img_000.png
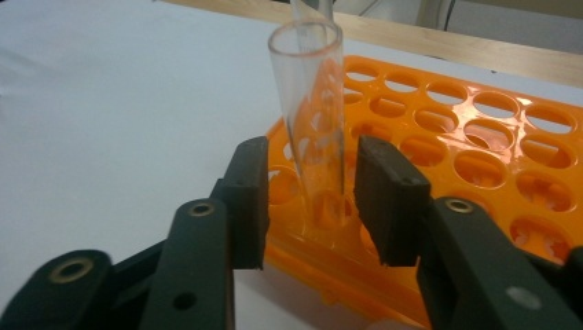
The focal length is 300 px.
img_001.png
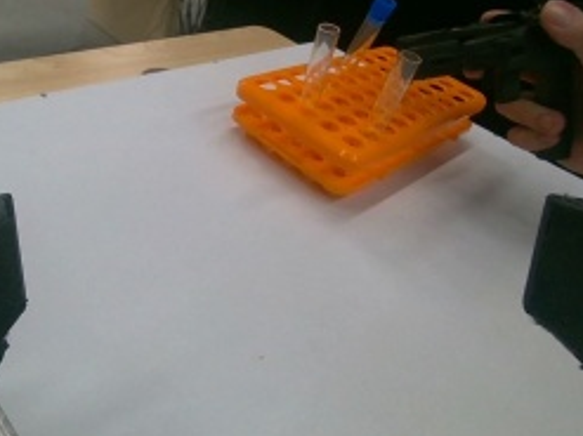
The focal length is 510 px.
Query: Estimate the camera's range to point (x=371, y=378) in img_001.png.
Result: Maybe 28.3 centimetres.
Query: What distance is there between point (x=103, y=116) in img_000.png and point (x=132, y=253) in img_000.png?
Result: They're about 13.2 centimetres apart.
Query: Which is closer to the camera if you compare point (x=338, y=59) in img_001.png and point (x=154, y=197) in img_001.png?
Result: Point (x=154, y=197) in img_001.png is the nearer one.
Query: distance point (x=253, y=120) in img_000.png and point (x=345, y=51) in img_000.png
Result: They're about 12.2 centimetres apart.
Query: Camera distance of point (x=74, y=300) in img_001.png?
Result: Depth: 25.9 centimetres.
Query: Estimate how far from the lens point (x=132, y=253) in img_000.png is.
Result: It's 15.5 centimetres away.
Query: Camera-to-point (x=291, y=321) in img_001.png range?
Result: 29.5 centimetres from the camera.
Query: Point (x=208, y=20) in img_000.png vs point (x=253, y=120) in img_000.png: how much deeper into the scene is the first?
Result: Roughly 12.2 centimetres.
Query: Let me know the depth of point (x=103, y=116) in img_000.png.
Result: 23.3 centimetres, roughly.
